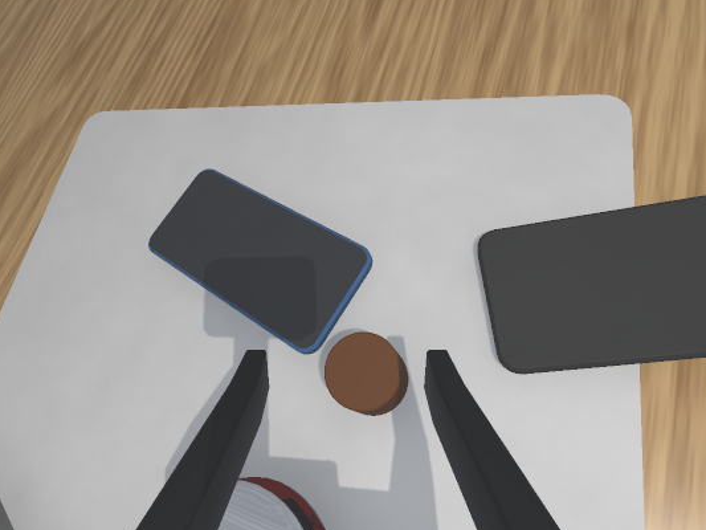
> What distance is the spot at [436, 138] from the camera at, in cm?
28.6 cm.
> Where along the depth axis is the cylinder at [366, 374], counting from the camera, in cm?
21.5 cm.
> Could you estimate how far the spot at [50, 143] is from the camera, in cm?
37.7 cm.
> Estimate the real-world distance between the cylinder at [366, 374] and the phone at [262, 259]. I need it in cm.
10.1 cm.
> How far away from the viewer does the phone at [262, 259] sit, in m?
0.274 m.
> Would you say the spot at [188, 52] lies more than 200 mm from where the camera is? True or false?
True.
